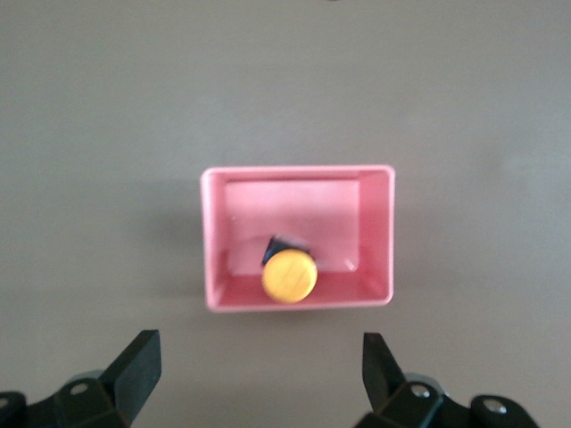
**Question:** Locate the pink bin and estimate the distance from the camera (mm).
**Answer:** column 299, row 174, 284 millimetres

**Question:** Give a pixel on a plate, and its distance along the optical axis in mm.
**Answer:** I don't see the plate anywhere in the frame.

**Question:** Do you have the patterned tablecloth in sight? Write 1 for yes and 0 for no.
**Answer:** 0

